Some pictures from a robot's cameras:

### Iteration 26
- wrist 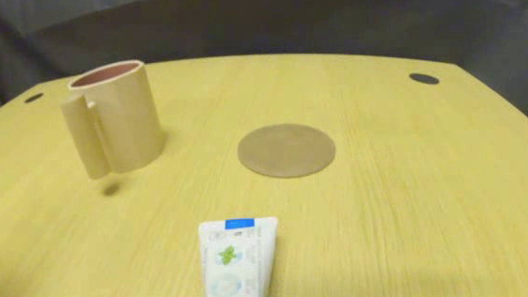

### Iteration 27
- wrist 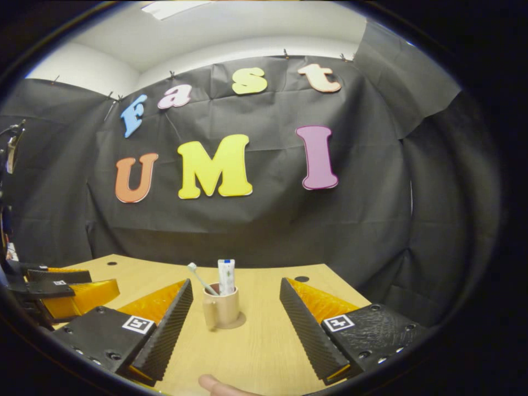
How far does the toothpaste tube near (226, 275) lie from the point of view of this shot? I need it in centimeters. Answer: 32.5 cm
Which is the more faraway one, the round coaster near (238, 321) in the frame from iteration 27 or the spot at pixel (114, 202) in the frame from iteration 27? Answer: the spot at pixel (114, 202) in the frame from iteration 27
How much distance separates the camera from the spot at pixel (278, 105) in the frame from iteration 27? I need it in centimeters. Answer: 80.9 cm
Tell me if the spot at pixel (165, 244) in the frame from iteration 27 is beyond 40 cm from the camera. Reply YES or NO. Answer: YES
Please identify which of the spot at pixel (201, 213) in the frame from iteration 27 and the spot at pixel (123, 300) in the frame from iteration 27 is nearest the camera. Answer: the spot at pixel (123, 300) in the frame from iteration 27
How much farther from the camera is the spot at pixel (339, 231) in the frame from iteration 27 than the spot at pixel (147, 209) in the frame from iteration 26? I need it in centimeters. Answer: 45.5 cm
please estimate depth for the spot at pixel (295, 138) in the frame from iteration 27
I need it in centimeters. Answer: 74.7 cm
